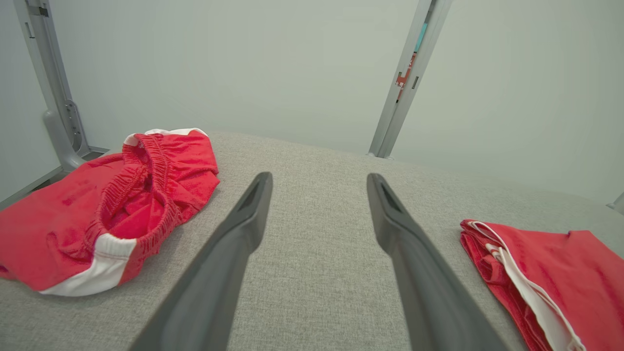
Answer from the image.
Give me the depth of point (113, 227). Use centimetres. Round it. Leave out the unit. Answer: 19
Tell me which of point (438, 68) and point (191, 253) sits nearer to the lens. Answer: point (191, 253)
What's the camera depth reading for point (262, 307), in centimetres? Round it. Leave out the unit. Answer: 19
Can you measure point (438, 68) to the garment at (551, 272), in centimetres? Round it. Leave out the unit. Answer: 59
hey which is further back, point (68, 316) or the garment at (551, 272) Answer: garment at (551, 272)
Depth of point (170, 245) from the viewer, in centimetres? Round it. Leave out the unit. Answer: 22
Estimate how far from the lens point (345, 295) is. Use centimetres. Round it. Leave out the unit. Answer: 21
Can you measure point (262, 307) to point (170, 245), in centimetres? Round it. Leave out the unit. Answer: 10
